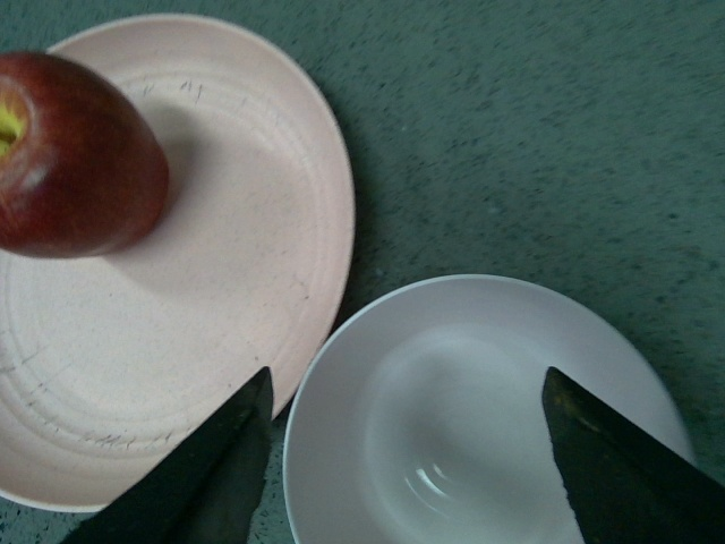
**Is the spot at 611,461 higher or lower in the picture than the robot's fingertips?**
lower

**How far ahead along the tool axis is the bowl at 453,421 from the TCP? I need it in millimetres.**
50

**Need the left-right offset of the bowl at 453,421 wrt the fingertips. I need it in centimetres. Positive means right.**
+2.8

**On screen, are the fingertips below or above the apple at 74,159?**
below

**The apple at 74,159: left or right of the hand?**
left

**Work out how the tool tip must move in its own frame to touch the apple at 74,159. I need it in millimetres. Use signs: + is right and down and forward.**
[-112, -26, +84]

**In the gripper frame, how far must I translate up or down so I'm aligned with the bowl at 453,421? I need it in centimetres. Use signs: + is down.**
+6.8

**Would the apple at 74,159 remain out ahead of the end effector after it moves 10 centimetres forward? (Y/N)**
N

